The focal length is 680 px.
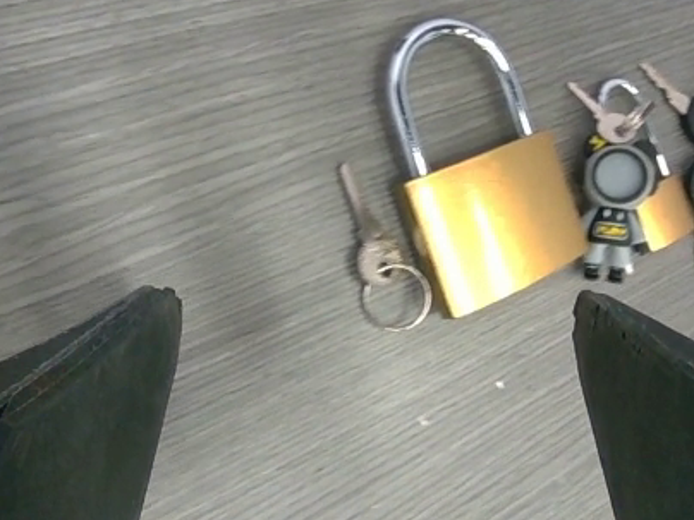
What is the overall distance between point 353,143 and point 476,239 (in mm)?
53

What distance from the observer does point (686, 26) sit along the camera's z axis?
0.968 ft

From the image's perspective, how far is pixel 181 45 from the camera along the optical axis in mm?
206

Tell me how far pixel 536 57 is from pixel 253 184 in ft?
0.419

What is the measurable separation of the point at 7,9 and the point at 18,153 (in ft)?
0.131

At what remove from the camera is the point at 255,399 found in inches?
8.44

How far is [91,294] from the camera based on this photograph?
196 mm

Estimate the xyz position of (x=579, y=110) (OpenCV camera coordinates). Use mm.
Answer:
(96, -61, 269)

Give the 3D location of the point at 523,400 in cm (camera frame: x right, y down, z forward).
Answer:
(6.7, 5.4, 25.5)

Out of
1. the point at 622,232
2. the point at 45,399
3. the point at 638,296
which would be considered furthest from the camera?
the point at 638,296

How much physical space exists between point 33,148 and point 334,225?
0.092 metres

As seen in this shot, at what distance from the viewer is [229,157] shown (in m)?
0.211

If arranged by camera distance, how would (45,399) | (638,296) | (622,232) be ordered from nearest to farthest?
(45,399), (622,232), (638,296)

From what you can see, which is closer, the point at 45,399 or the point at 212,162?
the point at 45,399

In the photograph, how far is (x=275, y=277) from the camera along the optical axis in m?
0.217

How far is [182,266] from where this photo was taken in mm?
206

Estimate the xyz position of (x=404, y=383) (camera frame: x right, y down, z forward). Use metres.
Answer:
(0.020, 0.043, 0.235)

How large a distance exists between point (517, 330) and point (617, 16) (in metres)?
0.144

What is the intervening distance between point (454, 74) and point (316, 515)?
16.0cm

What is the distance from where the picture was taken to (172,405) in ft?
0.670

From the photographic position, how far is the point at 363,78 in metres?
0.229

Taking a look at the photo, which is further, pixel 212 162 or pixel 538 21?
pixel 538 21

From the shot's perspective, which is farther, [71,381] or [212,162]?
[212,162]
